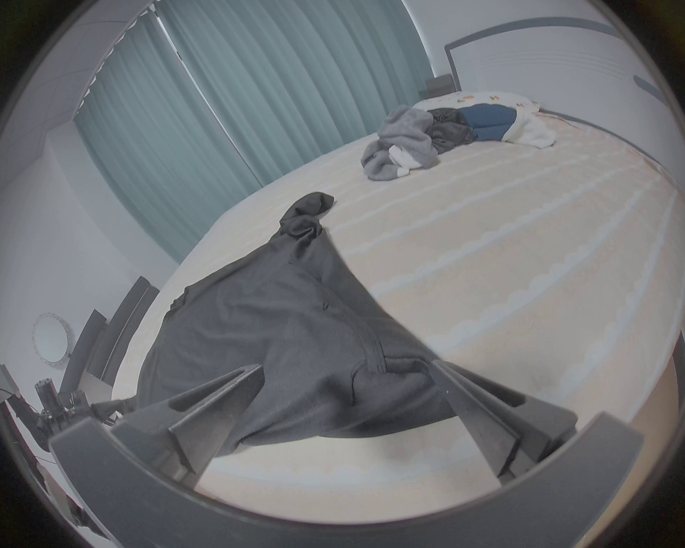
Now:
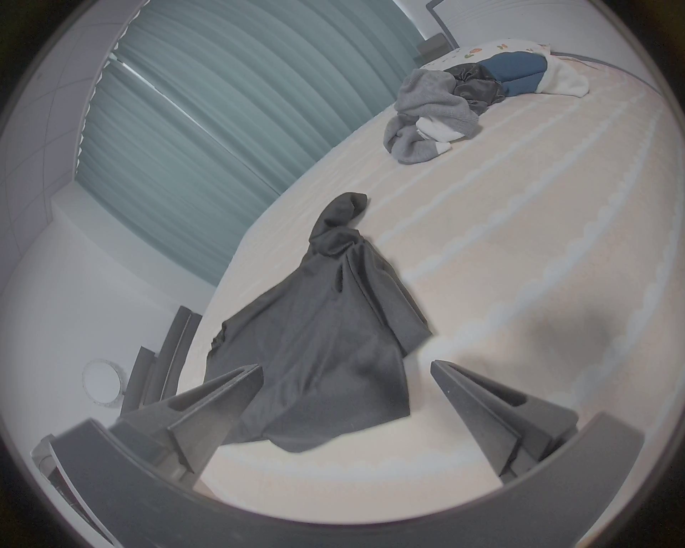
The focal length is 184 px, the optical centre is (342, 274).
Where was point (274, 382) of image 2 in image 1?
[226, 329]
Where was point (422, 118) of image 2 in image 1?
[394, 146]
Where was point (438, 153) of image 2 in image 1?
[397, 176]
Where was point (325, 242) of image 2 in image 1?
[291, 224]
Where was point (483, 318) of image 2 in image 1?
[388, 282]
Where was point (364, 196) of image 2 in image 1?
[332, 198]
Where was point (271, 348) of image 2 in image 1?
[229, 304]
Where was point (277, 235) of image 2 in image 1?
[252, 220]
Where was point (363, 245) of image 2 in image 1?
[320, 232]
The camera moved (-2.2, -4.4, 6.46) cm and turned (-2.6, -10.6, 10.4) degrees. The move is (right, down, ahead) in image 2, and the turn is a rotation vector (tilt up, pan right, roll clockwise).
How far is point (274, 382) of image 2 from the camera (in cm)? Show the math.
In image 1: (226, 329)
Lens distortion: too large to triangulate
Depth ≈ 21.1 cm
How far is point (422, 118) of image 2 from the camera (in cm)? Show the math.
In image 1: (394, 146)
Lens distortion: too large to triangulate
Depth ≈ 26.1 cm
